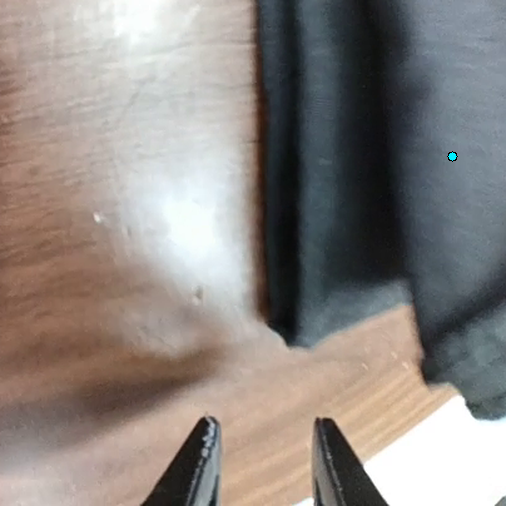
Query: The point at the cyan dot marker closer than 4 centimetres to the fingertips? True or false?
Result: false
